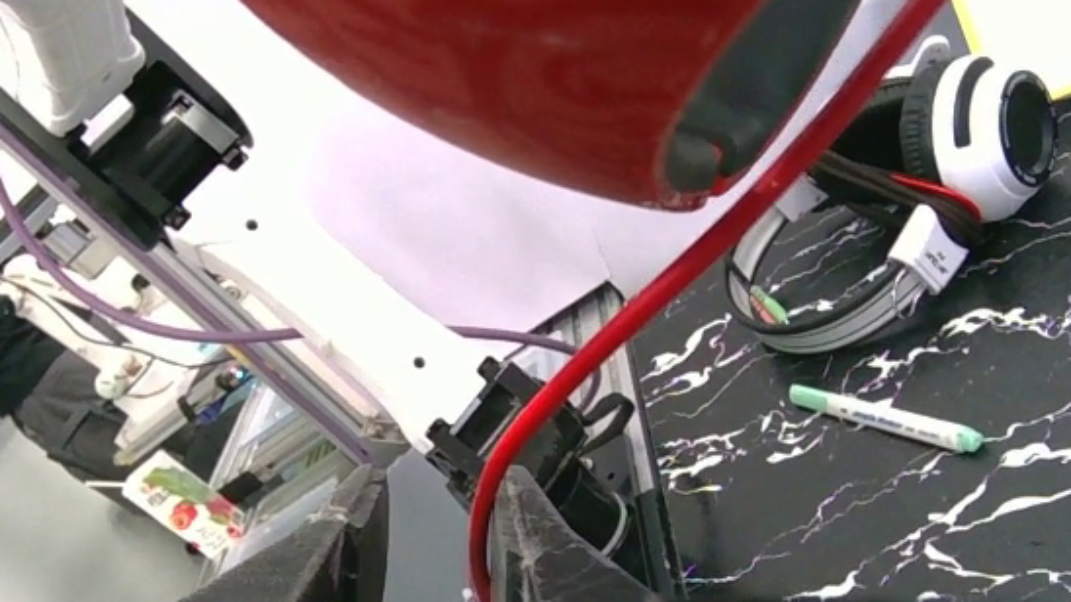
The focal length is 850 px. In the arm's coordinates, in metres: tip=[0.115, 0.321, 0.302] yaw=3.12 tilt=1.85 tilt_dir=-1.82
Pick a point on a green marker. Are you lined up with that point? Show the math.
Green marker: at (917, 427)
Going straight down, the gripper lands: below the picture
Error right in the picture ≈ 0.096 m
Error up in the picture ≈ 0.251 m
Picture right, in the arm's axes = (cos(yaw), sin(yaw)) = (cos(3.12), sin(3.12)) = (-1.000, 0.022)
Picture up, in the arm's axes = (-sin(yaw), cos(yaw)) = (-0.022, -1.000)
Move = error right * picture right + error up * picture up = 0.096 * (-1.000, 0.022) + 0.251 * (-0.022, -1.000) = (-0.102, -0.249) m
New position = tip + move = (0.115, 0.321) + (-0.102, -0.249) = (0.013, 0.072) m
Length of the move = sqrt((-0.102)^2 + (-0.249)^2) = 0.269 m
Lined up (within 0.02 m)? 0.269 >= 0.02, so no
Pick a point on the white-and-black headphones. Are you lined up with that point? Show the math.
White-and-black headphones: at (935, 167)
Going straight down, the gripper lands: below the picture
Error right in the picture ≈ 0.188 m
Error up in the picture ≈ 0.354 m
Picture right, in the arm's axes = (cos(yaw), sin(yaw)) = (cos(3.12), sin(3.12)) = (-1.000, 0.022)
Picture up, in the arm's axes = (-sin(yaw), cos(yaw)) = (-0.022, -1.000)
Move = error right * picture right + error up * picture up = 0.188 * (-1.000, 0.022) + 0.354 * (-0.022, -1.000) = (-0.196, -0.350) m
New position = tip + move = (0.115, 0.321) + (-0.196, -0.350) = (-0.081, -0.029) m
Length of the move = sqrt((-0.196)^2 + (-0.350)^2) = 0.401 m
Lined up (within 0.02 m)? 0.401 >= 0.02, so no
